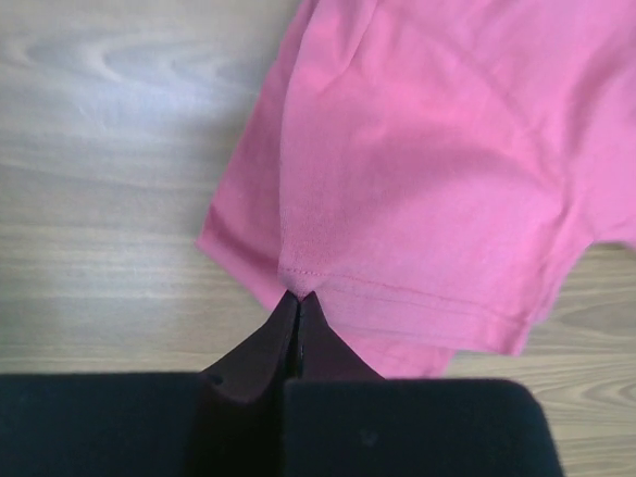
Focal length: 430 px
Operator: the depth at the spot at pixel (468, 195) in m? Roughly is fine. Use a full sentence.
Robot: Judging by eye, the spot at pixel (468, 195) is 0.25 m from the camera.
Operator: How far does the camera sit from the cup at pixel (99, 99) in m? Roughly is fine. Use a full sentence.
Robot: I don't see the cup anywhere in the frame.
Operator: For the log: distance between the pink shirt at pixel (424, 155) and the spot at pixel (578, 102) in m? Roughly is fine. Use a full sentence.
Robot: Going straight from the pink shirt at pixel (424, 155) to the spot at pixel (578, 102) covers 0.10 m.
